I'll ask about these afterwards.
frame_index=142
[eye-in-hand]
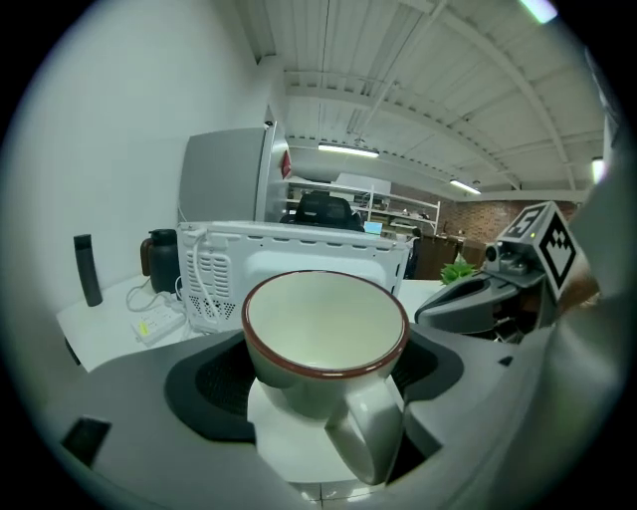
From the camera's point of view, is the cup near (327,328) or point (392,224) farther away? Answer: point (392,224)
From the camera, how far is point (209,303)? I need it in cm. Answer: 19.4 cm
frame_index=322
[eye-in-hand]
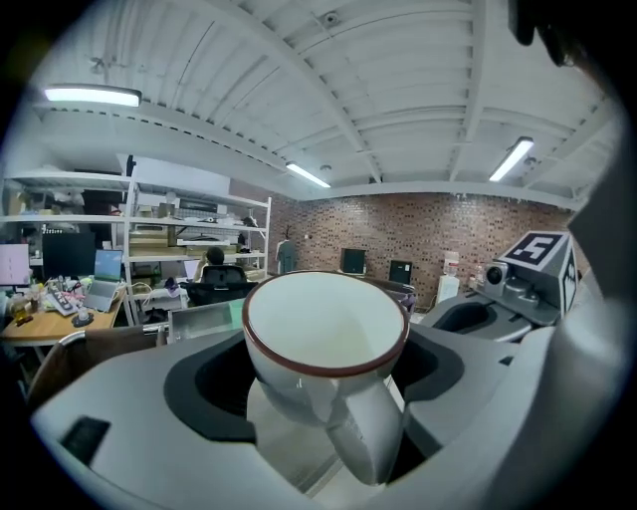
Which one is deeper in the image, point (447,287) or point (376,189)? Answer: point (376,189)
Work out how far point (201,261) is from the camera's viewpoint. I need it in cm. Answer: 120.7 cm
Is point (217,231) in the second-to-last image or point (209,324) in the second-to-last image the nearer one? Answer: point (217,231) in the second-to-last image
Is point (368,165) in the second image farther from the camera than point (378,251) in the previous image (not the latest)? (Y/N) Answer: Y
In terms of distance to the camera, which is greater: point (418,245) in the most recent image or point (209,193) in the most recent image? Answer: point (418,245) in the most recent image
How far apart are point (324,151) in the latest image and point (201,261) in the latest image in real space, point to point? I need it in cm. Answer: 250.9 cm
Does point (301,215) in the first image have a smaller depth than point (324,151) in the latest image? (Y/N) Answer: Y
